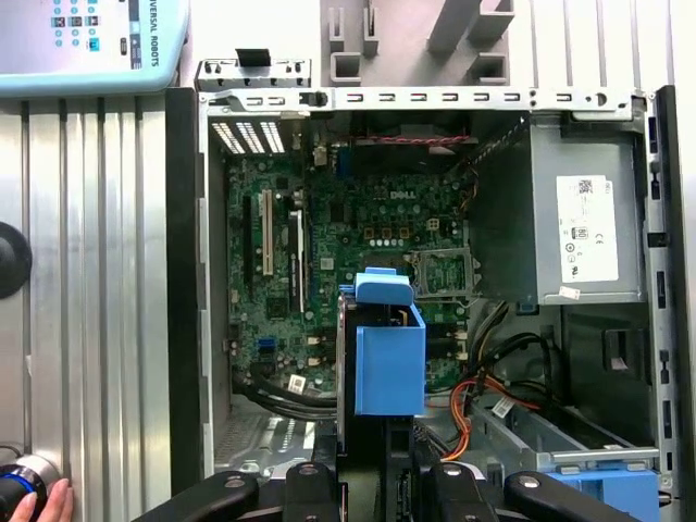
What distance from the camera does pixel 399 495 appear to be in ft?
0.415

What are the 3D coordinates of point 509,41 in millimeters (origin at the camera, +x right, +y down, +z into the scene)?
(181, -251, 478)

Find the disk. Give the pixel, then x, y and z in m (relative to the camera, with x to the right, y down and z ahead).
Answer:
[388, 365], at (0.011, 0.028, 0.122)

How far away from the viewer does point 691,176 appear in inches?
11.84

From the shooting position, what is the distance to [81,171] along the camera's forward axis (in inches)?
17.94

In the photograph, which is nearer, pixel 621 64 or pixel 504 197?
pixel 504 197

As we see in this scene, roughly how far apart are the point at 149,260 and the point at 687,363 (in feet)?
1.580

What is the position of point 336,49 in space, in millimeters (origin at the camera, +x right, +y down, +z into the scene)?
(-13, -230, 455)

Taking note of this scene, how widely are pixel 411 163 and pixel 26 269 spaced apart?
409mm

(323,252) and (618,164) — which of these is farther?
(323,252)

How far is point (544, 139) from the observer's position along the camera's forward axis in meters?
0.315

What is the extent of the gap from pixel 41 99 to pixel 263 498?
1.711ft

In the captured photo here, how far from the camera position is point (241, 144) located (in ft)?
1.323

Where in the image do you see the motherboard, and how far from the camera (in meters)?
[327, 239], 0.446 meters

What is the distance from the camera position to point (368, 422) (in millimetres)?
130

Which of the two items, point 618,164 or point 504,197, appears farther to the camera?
point 504,197

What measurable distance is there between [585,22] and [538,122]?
0.273m

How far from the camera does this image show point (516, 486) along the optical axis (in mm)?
106

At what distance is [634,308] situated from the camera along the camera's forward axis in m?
0.341
